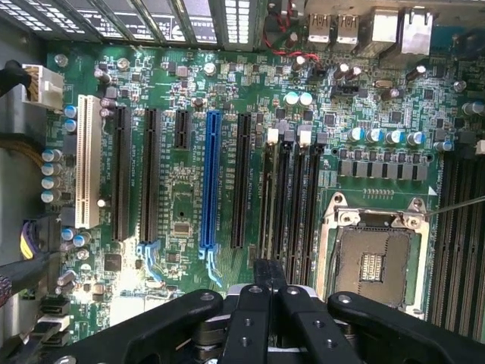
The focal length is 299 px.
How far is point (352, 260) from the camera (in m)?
0.21
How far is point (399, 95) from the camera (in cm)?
19.9
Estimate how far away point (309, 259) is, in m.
0.20
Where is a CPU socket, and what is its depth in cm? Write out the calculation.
Pixel: (375, 262)
Endpoints: (318, 251), (427, 258)
Span in the image = sqrt((427 - 318)^2 + (258 - 251)^2) = 109 px
Real span: about 7.8 cm
Distance = focal length * real span / span in the image = 299 * 7.8 / 109 = 21.4 cm
